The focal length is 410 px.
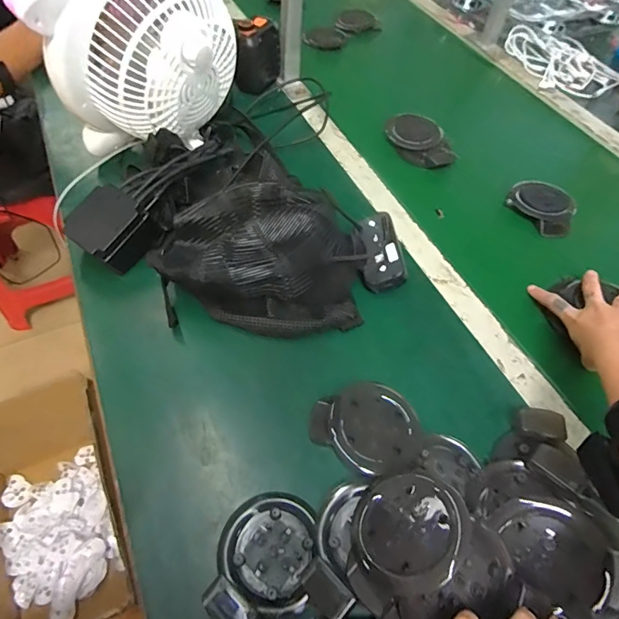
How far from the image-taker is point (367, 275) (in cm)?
48.9

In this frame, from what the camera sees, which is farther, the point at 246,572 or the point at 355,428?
the point at 355,428

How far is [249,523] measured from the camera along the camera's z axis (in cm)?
35.3

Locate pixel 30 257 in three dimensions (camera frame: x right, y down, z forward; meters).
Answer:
(-1.023, -0.190, 1.518)

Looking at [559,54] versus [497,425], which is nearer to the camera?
[497,425]

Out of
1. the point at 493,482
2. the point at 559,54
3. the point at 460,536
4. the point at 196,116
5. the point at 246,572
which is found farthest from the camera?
the point at 559,54

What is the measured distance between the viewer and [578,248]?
0.759 metres

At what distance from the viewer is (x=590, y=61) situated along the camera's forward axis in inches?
31.39

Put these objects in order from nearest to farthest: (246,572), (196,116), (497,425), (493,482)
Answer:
1. (246,572)
2. (493,482)
3. (497,425)
4. (196,116)

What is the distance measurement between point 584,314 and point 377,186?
1.038 feet

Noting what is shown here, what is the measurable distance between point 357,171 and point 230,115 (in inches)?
9.95

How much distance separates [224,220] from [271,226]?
77 millimetres

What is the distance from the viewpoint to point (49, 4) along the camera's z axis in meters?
0.406

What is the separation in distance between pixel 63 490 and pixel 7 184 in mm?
762

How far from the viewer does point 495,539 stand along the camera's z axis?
0.320 meters

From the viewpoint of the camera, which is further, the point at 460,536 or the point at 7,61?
the point at 7,61

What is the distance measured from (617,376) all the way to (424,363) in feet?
0.575

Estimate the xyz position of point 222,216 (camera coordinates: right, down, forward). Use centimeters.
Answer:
(-10.1, -10.9, 48.6)

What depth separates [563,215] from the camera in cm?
57.0

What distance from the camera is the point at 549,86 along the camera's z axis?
76.8 cm

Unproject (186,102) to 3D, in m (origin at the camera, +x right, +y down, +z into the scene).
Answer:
(-0.157, -0.262, 0.527)

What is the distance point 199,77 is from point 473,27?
2.261ft

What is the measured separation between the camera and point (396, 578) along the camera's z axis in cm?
29.3
